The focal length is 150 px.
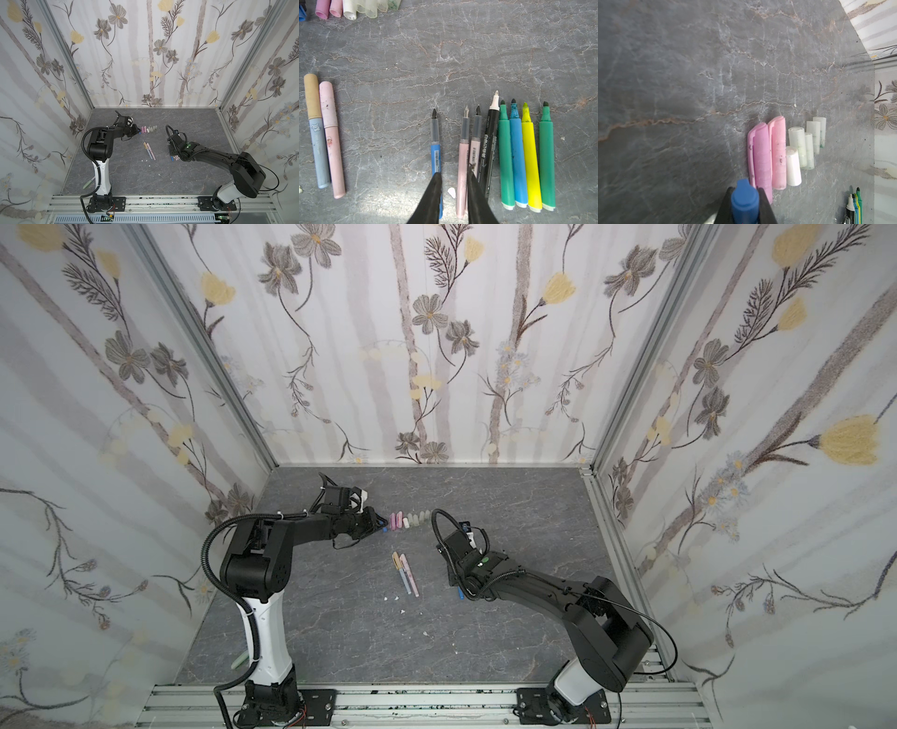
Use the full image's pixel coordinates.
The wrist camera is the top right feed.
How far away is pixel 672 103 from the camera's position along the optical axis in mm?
77

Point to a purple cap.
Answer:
(761, 156)

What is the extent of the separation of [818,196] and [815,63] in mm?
170

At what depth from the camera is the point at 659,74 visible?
7.3 centimetres

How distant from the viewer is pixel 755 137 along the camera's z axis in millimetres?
109

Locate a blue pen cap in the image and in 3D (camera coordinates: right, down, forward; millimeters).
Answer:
[744,204], at (-1, 39, 66)

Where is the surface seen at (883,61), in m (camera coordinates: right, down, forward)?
(0.558, -0.195, 0.597)

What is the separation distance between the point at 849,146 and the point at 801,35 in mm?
259

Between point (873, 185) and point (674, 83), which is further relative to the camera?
point (873, 185)

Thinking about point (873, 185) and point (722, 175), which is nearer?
point (722, 175)

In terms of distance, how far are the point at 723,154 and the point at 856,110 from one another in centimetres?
38.1

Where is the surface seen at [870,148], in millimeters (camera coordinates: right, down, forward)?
(413, 115, 489)

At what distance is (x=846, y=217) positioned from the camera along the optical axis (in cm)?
27.5

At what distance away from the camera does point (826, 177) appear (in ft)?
0.731

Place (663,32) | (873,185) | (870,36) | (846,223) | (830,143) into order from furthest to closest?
1. (873,185)
2. (870,36)
3. (846,223)
4. (830,143)
5. (663,32)

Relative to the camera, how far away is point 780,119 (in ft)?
0.410

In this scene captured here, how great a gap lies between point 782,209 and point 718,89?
127 millimetres

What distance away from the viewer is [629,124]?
65 millimetres

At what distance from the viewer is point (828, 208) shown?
0.747ft
